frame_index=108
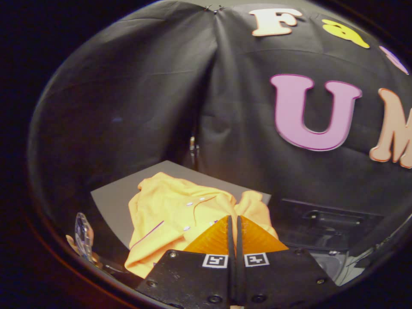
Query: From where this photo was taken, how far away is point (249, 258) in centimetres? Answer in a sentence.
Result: Point (249, 258) sits about 5.5 centimetres away.
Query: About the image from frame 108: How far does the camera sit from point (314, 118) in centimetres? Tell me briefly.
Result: Close to 32.3 centimetres.
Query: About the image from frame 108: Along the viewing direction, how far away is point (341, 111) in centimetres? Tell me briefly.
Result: Somewhere near 24.3 centimetres.
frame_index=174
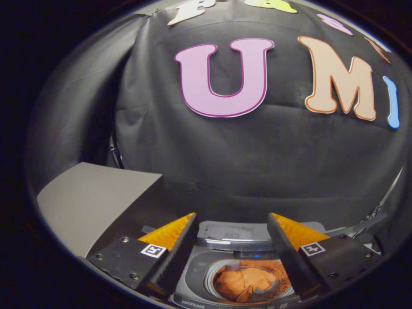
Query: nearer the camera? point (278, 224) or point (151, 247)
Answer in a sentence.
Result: Pretty sure it's point (151, 247).
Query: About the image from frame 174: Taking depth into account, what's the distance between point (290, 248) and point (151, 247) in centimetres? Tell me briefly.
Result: Best guess: 9.8 centimetres.
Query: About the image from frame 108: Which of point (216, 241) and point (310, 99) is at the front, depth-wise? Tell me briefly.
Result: Point (216, 241), I think.
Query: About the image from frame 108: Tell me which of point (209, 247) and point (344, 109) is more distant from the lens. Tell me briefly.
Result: point (344, 109)
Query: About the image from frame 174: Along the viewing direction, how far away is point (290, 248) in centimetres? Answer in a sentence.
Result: Its depth is about 6.3 centimetres.
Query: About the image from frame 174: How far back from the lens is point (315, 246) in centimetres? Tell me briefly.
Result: Looks like 5.0 centimetres.
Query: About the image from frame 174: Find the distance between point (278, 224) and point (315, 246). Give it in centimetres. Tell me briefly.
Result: Around 5.5 centimetres.
